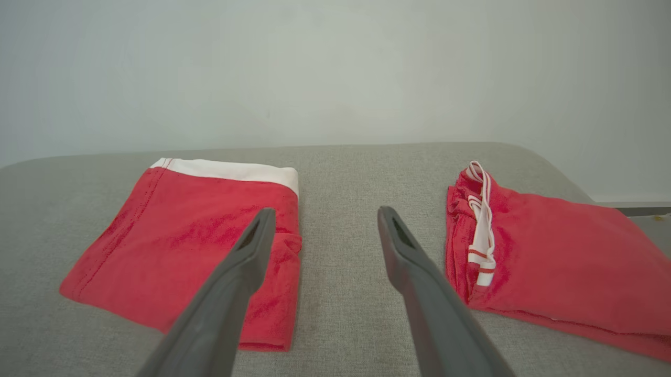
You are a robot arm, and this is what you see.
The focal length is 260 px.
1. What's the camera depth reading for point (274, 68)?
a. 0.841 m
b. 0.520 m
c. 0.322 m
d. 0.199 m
b
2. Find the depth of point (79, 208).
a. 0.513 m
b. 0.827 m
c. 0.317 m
c
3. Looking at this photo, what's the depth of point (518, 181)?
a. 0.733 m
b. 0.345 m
b
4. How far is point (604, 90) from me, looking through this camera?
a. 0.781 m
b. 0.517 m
b
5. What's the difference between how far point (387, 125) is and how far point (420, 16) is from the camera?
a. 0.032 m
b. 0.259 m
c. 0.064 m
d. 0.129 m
d
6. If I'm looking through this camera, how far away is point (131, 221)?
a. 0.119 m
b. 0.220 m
b
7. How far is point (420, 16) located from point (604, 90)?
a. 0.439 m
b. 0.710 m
a
